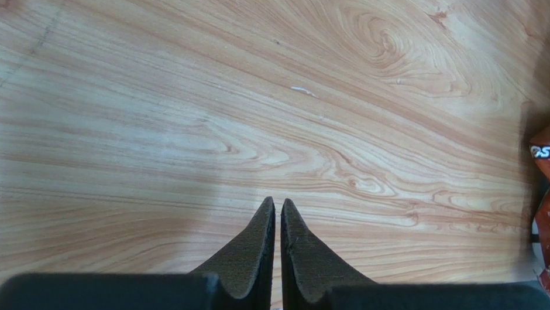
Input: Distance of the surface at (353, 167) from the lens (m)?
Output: Approximately 0.23 m.
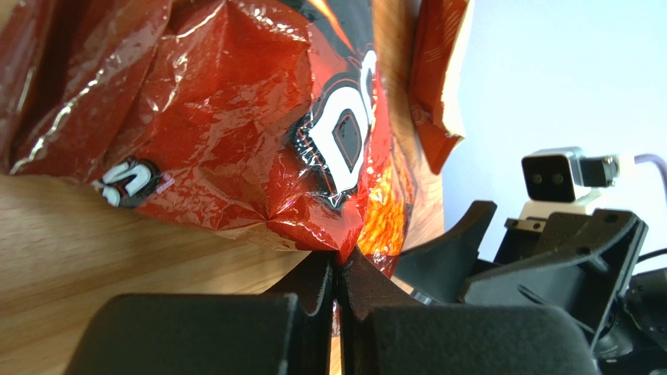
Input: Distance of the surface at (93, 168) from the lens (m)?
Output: Approximately 0.09 m.
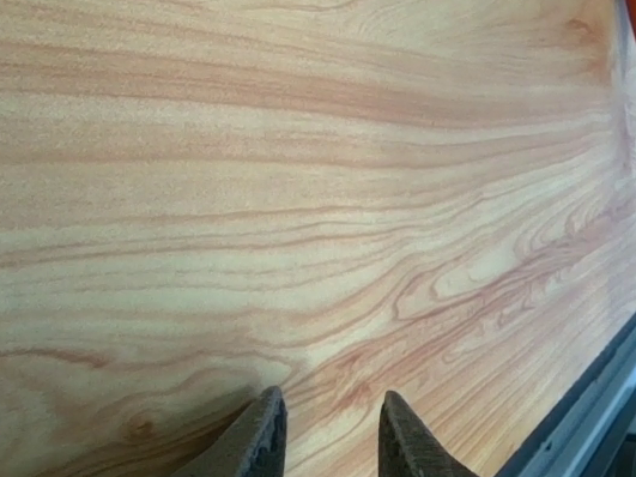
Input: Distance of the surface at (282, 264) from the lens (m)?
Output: Approximately 0.15 m.
